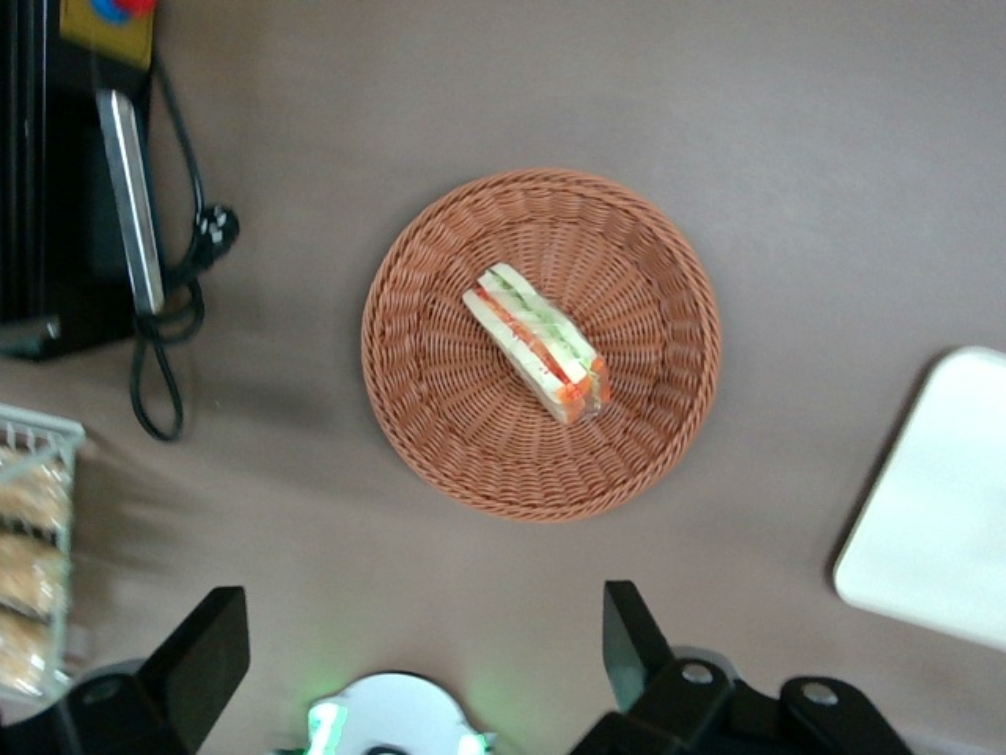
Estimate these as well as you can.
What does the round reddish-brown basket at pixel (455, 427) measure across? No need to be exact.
29 cm
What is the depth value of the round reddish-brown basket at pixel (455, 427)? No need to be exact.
56 cm
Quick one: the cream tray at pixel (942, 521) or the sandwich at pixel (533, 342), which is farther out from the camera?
The cream tray
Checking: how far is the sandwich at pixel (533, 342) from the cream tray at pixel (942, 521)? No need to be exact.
44 cm
